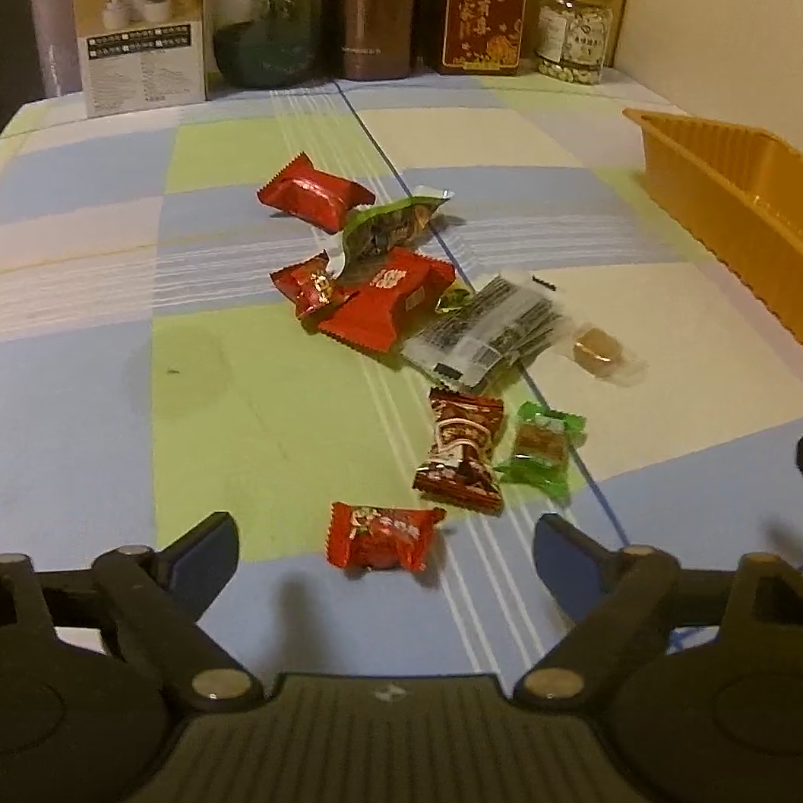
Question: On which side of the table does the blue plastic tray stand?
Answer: The right, but the tray is orange-yellow.

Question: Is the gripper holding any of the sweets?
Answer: No, the gripper is not holding any of the sweets.

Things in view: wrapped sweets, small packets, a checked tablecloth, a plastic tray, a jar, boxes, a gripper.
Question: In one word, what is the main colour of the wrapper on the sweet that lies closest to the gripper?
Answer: Red

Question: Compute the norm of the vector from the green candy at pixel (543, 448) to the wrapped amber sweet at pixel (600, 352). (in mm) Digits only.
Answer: 75

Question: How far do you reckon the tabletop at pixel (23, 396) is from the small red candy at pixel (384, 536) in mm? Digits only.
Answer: 190

